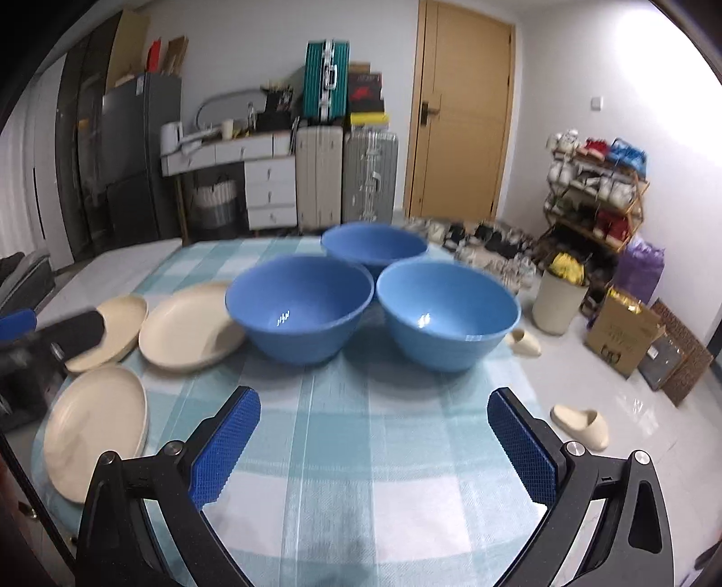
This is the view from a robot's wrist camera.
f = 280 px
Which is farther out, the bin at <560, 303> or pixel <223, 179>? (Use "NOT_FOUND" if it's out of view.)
The farther one is pixel <223, 179>.

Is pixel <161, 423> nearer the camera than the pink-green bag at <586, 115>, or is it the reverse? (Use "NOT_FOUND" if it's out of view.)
NOT_FOUND

